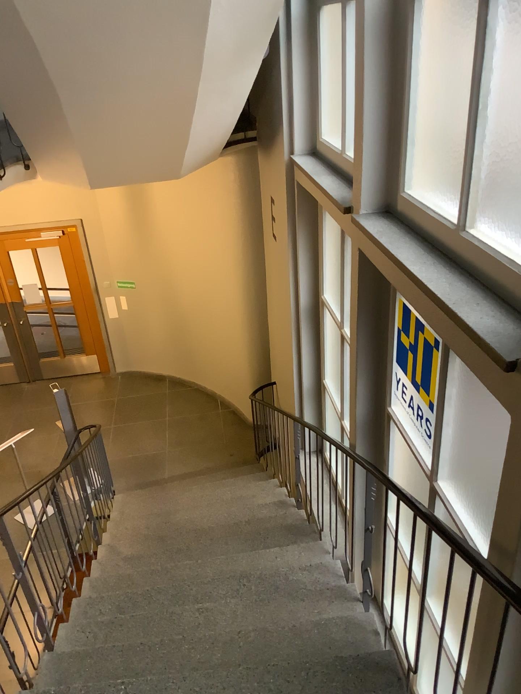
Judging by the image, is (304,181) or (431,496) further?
(304,181)

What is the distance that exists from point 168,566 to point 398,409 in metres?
1.88

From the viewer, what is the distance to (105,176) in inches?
180

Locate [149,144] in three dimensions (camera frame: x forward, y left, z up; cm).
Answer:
(393, 75, 134)

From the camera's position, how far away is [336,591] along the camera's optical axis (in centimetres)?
314

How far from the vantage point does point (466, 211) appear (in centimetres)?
218

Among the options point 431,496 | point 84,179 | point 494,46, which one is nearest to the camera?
point 494,46

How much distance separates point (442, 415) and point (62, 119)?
268 centimetres

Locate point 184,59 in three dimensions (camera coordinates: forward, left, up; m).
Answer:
(2.88, 0.37, 1.40)

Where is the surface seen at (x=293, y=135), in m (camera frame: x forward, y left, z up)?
(4.41, -0.26, 1.57)

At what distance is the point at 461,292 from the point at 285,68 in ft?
9.60

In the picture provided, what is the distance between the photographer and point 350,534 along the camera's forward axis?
3.18 metres

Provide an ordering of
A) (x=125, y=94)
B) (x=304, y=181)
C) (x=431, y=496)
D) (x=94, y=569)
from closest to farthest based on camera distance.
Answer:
(x=431, y=496), (x=125, y=94), (x=94, y=569), (x=304, y=181)

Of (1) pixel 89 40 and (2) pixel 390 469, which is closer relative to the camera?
(1) pixel 89 40

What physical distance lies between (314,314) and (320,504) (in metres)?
1.55

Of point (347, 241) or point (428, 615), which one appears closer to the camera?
point (428, 615)

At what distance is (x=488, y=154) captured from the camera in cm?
204

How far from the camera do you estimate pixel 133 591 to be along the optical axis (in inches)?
136

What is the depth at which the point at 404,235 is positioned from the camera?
2.60 metres

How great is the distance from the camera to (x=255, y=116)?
487cm

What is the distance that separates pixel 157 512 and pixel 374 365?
2.59m

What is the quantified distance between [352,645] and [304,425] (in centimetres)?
197

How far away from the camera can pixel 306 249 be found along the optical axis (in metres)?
4.74
